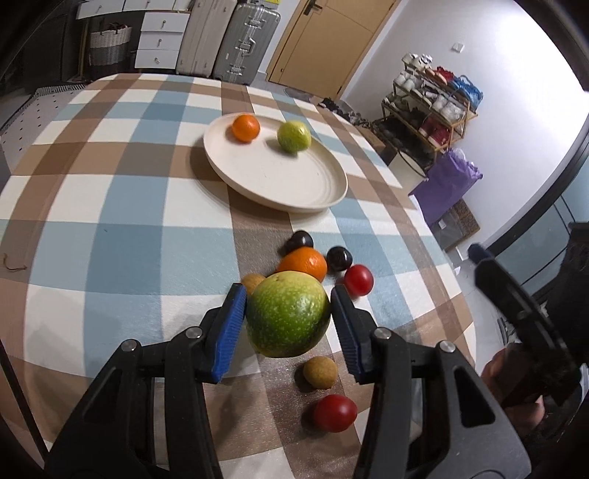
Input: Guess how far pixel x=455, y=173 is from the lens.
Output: 105.4 cm
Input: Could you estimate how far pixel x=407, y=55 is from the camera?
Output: 120.2 cm
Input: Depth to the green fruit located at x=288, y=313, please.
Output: 10.1 cm
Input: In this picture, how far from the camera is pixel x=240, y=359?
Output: 14.1 cm
